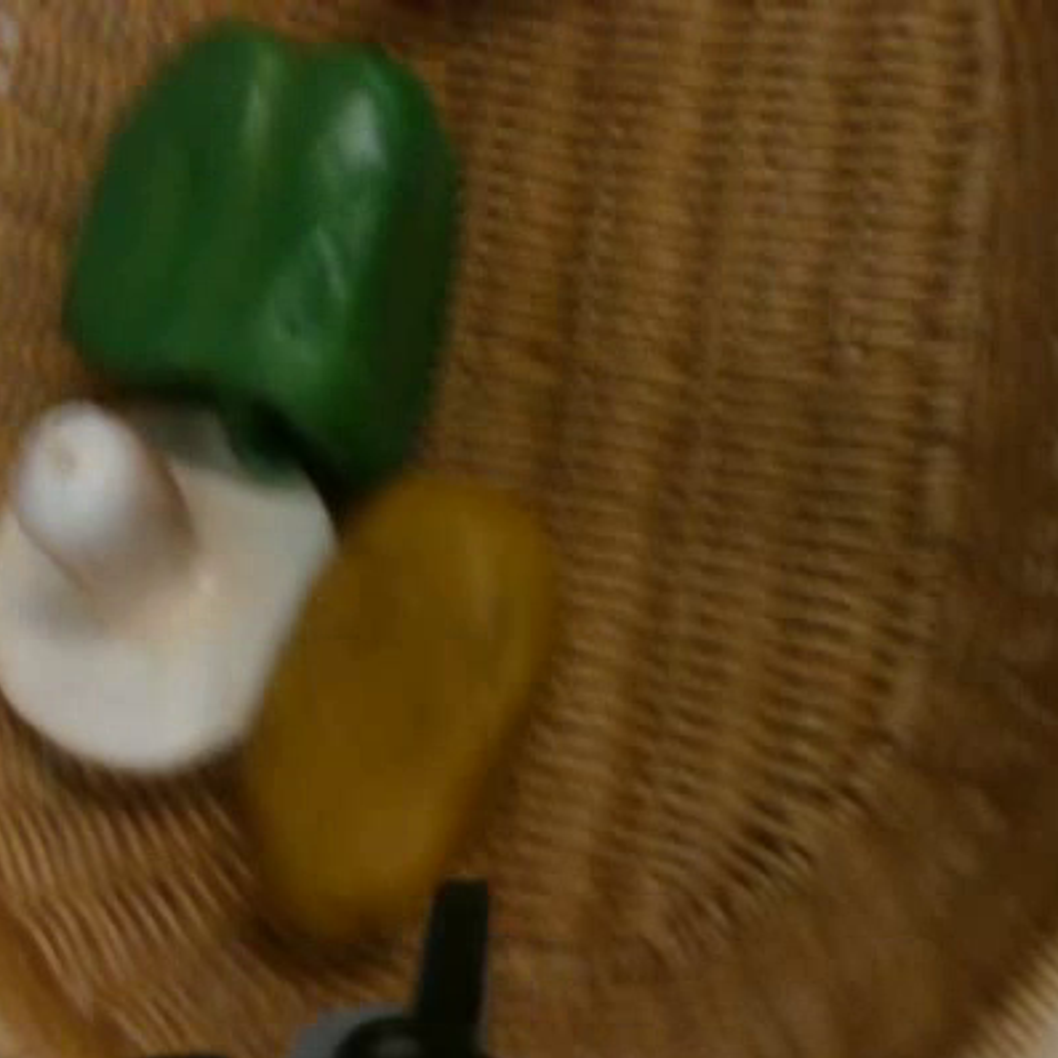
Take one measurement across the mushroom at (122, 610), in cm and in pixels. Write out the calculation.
Physical size: about 7.2 cm
Edges: (57, 744), (216, 421)
Size in pixels = sqrt((216 - 57)^2 + (744 - 421)^2) = 360 px
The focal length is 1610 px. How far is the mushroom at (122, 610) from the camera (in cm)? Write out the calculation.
Distance = focal length * physical size / size in pixels = 1610 * 7.2 / 360 = 32.2 cm
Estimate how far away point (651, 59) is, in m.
0.352
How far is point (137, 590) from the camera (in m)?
0.313
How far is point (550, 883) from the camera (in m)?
0.338
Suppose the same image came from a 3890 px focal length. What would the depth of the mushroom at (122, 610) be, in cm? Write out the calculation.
Distance = focal length * physical size / size in pixels = 3890 * 7.2 / 360 = 77.8 cm
